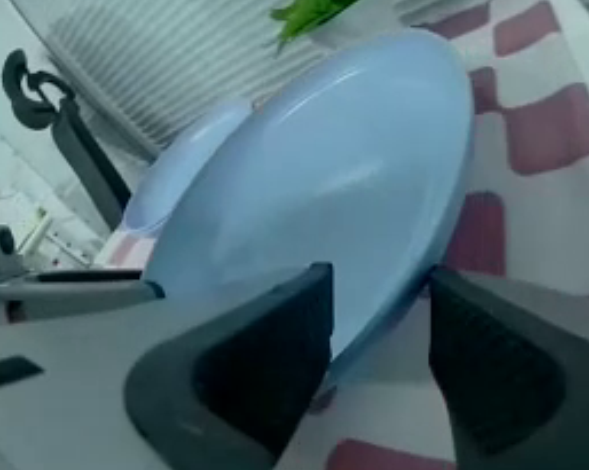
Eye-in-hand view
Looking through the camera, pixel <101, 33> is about 66.9 centimetres away.
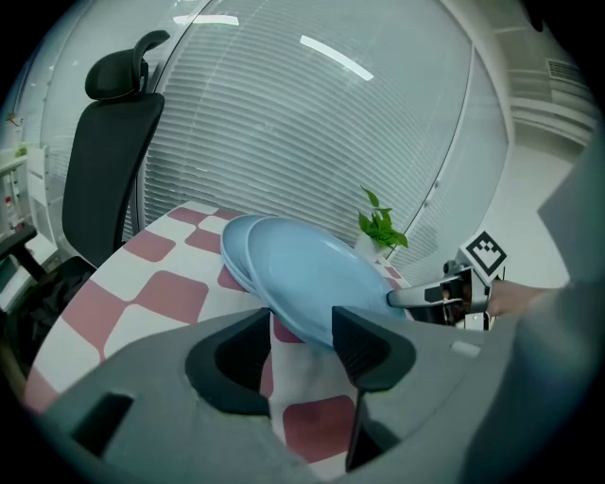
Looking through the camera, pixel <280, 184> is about 42.5 centimetres away.
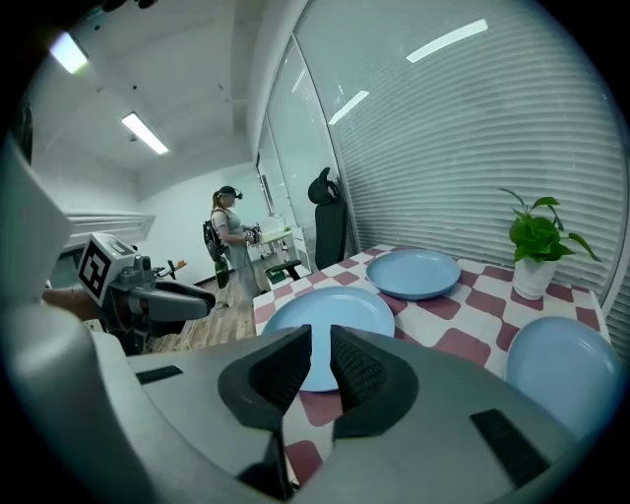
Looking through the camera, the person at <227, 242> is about 142.8 centimetres away.
